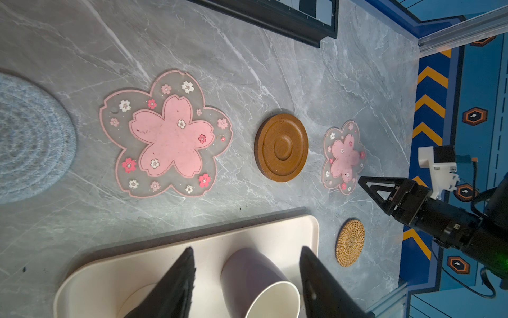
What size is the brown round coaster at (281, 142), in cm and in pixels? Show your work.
Real size ≈ 10.6 cm
Edge pixels: (281, 114), (281, 181)
Apparent size = 181 - 114 = 67 px
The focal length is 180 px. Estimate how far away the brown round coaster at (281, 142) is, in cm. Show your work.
Distance from the camera = focal length × real size / apparent size = 180 × 10.6 / 67 = 28.5 cm
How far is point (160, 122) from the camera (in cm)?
22.1
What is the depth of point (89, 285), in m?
0.20
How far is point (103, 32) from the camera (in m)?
0.19
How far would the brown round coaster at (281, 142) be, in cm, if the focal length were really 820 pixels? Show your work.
Distance from the camera = focal length × real size / apparent size = 820 × 10.6 / 67 = 129.7 cm
